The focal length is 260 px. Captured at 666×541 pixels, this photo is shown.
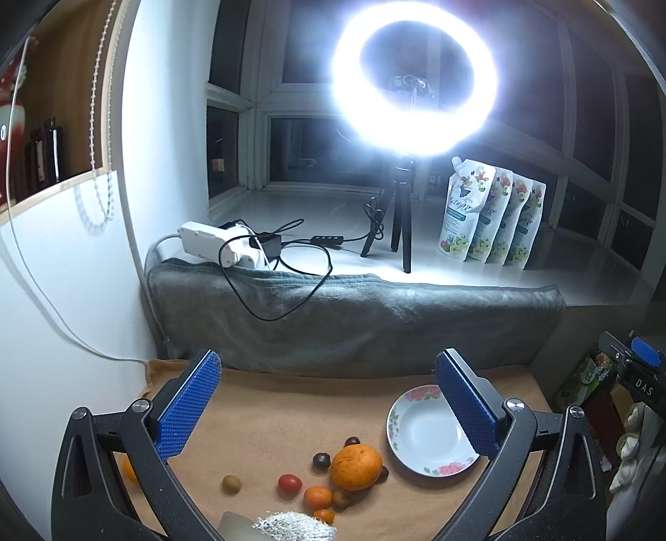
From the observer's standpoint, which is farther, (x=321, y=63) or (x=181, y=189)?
(x=321, y=63)

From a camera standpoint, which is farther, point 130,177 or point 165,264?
point 165,264

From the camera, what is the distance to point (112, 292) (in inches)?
11.64

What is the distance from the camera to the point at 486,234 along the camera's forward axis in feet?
1.623

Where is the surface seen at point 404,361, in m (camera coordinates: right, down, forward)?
(0.134, 0.151, 0.415)

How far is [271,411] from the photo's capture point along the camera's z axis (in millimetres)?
383

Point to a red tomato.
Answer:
[289,483]

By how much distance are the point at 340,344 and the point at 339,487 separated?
228mm

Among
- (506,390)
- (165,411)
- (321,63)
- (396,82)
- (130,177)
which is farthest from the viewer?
(321,63)

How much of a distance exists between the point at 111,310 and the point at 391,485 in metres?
0.504

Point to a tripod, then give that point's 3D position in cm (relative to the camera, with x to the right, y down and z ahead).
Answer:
(402, 217), at (13.2, -10.3, 42.9)

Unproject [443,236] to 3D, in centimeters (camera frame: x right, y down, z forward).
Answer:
(26.8, -9.0, 54.1)

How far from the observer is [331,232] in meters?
0.609

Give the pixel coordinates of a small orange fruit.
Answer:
[317,496]

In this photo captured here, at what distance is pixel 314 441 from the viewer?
1.116 feet

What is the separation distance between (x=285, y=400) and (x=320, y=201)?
0.677 metres

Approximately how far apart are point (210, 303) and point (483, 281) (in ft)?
1.669

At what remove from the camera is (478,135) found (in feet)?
2.823

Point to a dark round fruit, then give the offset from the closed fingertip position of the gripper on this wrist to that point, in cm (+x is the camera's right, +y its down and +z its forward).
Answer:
(321, 460), offset (-0.8, 23.1, 16.7)

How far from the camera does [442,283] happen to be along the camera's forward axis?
42.6 cm

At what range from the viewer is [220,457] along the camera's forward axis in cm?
29.5

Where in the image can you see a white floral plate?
(425, 435)

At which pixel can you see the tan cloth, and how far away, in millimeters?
[271, 416], 374 millimeters
